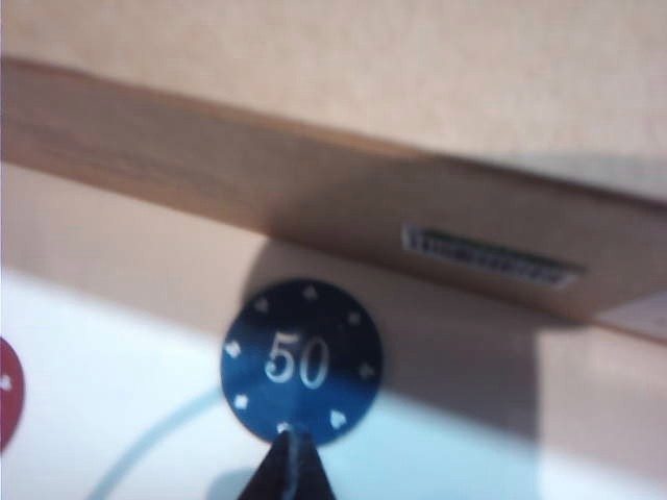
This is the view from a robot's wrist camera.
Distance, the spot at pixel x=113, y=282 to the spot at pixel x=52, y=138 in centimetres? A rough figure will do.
Approximately 4 cm
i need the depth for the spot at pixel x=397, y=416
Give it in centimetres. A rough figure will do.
Approximately 11 cm
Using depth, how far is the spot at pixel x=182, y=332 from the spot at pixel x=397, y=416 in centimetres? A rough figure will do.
Approximately 6 cm
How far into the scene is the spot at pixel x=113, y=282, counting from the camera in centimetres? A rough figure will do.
Approximately 13 cm
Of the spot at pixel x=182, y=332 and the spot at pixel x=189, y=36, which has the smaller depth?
The spot at pixel x=189, y=36
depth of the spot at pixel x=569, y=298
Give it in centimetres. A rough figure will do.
Approximately 9 cm
